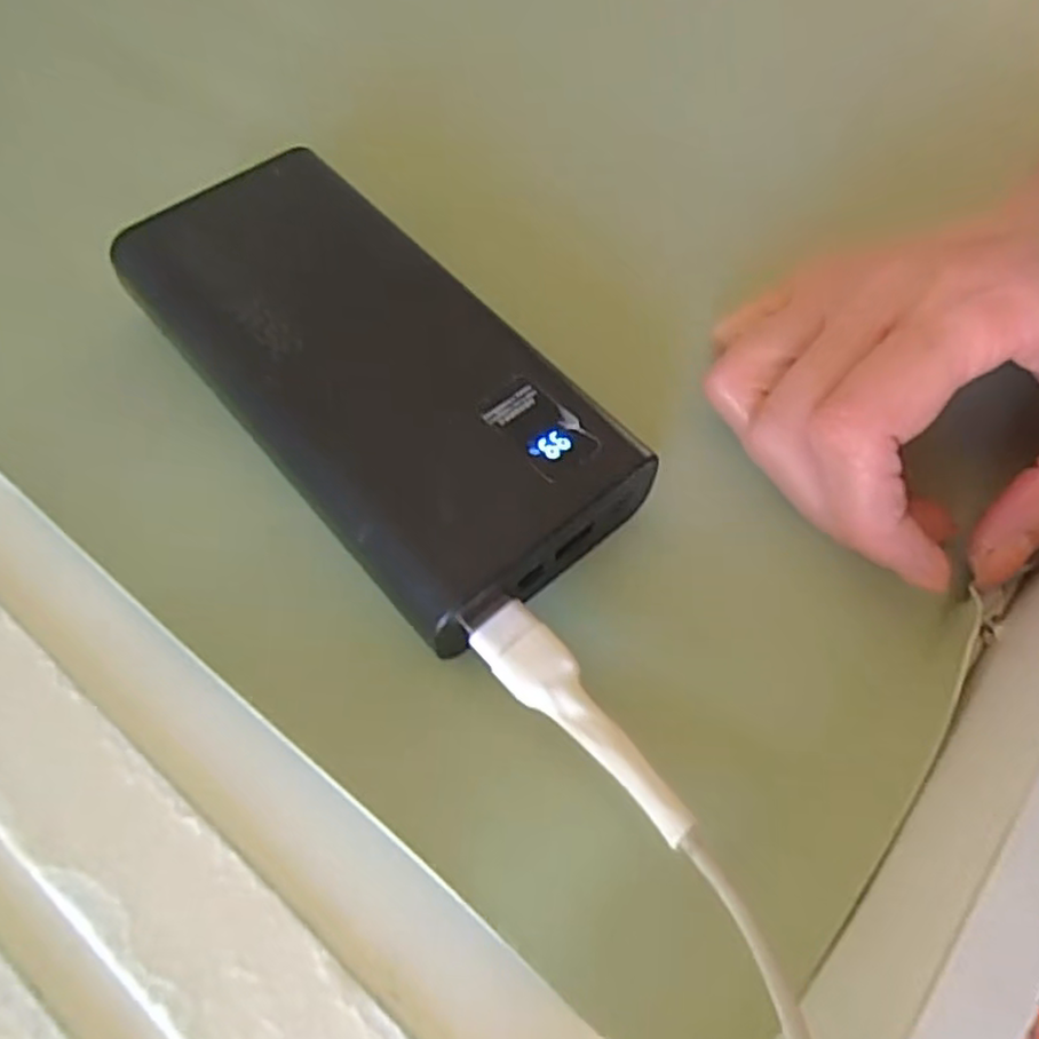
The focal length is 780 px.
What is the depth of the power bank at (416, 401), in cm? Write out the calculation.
Opposite edges: (224, 181), (560, 576)
Real size ≈ 13.2 cm
Apparent size = √((560 − 224)² + (576 − 181)²) = 519 px
Distance = focal length × real size / apparent size = 780 × 13.2 / 519 = 19.8 cm
